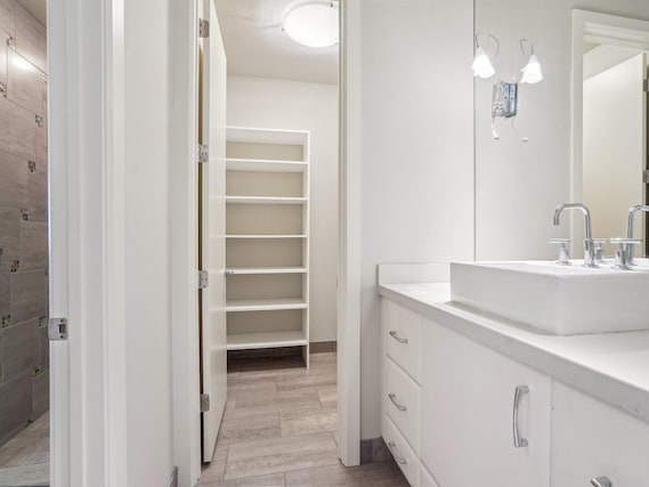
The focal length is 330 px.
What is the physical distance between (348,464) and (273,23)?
2.61m

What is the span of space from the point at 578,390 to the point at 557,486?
0.65ft

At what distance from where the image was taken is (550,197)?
1097 mm

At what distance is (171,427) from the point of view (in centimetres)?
139

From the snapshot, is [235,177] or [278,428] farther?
[235,177]

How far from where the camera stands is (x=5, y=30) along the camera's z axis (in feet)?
4.61

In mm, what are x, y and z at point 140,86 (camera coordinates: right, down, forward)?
(-548, -472, 1012)

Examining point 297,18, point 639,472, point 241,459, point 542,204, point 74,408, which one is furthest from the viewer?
point 297,18

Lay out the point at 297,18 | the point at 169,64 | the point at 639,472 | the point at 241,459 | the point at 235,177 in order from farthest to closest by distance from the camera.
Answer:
the point at 235,177, the point at 297,18, the point at 241,459, the point at 169,64, the point at 639,472

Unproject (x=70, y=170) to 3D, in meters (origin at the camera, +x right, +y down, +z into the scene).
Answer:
(-0.54, -0.16, 0.73)

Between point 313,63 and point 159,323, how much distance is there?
7.72 feet

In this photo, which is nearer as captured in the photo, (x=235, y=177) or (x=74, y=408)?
(x=74, y=408)

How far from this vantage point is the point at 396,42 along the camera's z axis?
1.55 meters

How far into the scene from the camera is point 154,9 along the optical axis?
3.74 ft

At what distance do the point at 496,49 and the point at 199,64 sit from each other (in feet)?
4.55

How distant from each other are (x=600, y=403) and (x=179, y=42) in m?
1.75

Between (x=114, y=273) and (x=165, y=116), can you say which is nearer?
(x=114, y=273)

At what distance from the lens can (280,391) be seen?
2.30 metres

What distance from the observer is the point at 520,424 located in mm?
669

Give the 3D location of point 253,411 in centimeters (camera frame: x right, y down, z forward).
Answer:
(-43, 103, 205)

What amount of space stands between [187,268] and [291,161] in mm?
1784

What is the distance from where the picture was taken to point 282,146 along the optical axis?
9.96 ft

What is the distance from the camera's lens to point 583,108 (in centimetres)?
96
